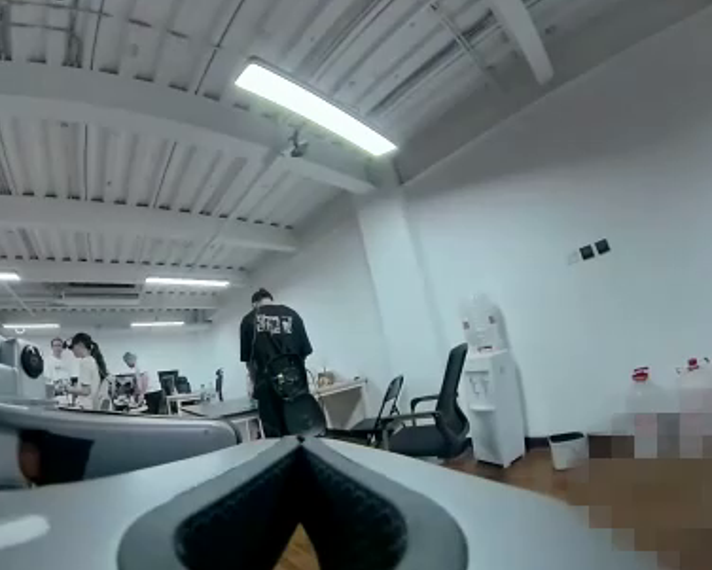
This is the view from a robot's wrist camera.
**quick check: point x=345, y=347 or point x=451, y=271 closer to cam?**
point x=451, y=271

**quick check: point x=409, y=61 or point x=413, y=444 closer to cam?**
point x=413, y=444

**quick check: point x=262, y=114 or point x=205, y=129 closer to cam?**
point x=205, y=129

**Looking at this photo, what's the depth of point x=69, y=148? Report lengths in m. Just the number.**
1.43

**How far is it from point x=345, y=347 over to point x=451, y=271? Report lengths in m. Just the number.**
1.35

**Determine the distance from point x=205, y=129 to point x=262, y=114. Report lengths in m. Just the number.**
0.53

